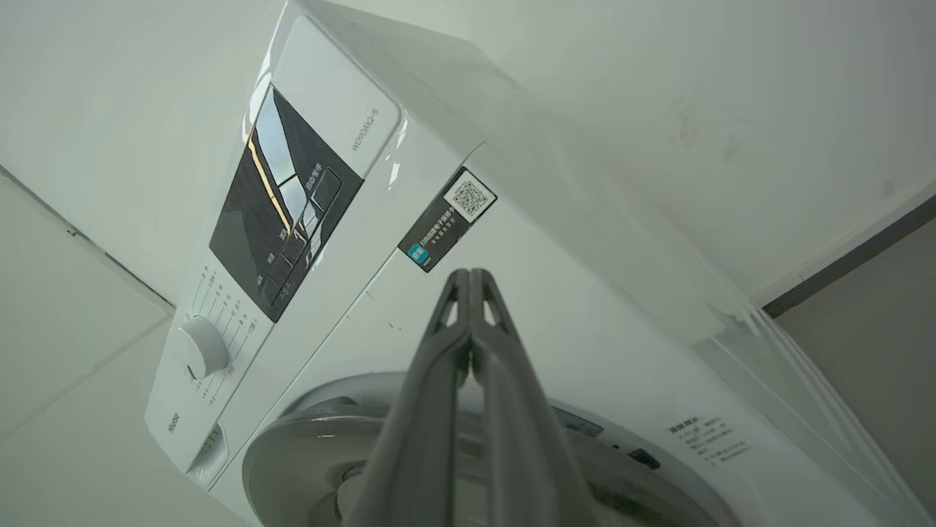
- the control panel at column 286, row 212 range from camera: 23.5 cm.
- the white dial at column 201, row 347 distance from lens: 30.7 cm.
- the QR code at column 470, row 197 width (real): 2.1 cm.
